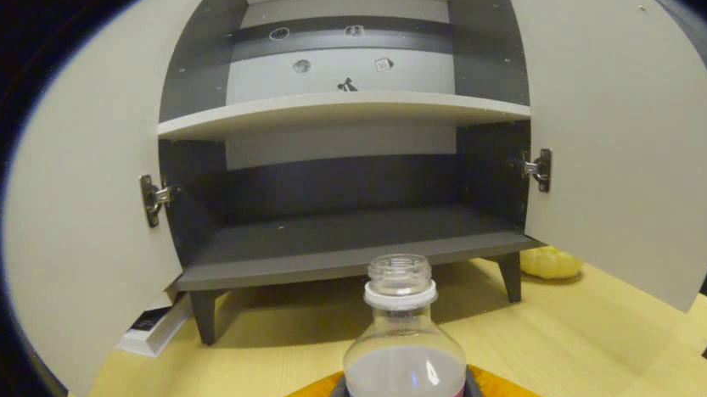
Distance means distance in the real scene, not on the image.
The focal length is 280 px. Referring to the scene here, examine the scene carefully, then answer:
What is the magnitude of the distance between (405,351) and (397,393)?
0.024 metres

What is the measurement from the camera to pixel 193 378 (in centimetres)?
22.8

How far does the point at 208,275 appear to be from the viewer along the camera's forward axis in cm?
27.1

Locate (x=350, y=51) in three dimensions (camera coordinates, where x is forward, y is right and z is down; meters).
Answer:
(0.501, -0.022, -0.357)

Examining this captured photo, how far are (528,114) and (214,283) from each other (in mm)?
442

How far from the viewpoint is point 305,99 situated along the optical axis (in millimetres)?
258

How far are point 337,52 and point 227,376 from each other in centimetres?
65.3

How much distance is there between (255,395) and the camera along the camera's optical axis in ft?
0.698

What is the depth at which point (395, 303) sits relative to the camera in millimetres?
102

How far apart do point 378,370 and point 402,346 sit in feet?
0.056

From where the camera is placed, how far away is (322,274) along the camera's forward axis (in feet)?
0.888

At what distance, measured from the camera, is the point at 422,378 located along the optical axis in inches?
3.61

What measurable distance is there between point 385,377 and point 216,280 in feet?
0.778

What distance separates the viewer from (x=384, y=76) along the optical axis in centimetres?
51.5

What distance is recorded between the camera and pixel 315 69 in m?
0.500

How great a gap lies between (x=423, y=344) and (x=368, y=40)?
60.6 centimetres

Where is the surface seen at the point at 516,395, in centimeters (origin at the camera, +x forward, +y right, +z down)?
(7.4, 7.0, 9.9)

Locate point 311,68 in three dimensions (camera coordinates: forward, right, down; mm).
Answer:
(500, -97, -307)
